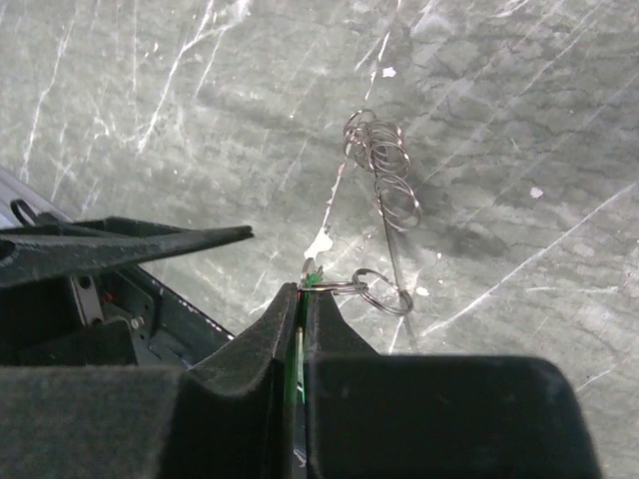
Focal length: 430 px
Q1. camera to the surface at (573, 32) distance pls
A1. 21.2 centimeters

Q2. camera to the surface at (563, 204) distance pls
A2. 23.4 centimeters

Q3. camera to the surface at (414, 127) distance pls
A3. 26.4 centimeters

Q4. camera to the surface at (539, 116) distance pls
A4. 22.9 centimeters

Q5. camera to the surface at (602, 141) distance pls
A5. 21.7 centimeters

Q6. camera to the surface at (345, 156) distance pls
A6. 29.3 centimeters

